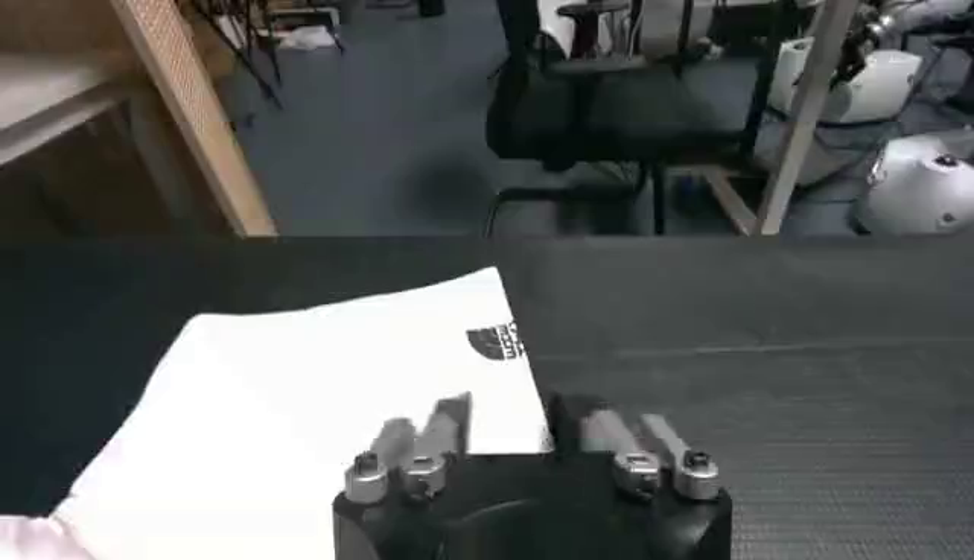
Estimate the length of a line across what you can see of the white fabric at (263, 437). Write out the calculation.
Real span ≈ 19.2 cm
Edge pixels: (90, 465), (536, 393)
Span in pixels = √((536 − 90)² + (465 − 393)²) = 452 px
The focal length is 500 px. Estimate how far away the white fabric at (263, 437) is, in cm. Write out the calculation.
Depth = focal length × real span ÷ span in pixels = 500 × 19.2 ÷ 452 = 21.2 cm
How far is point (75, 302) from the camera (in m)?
0.293
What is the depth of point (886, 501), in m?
0.173
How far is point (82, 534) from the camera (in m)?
0.186
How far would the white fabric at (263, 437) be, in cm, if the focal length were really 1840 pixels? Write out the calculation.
Depth = focal length × real span ÷ span in pixels = 1840 × 19.2 ÷ 452 = 78.2 cm
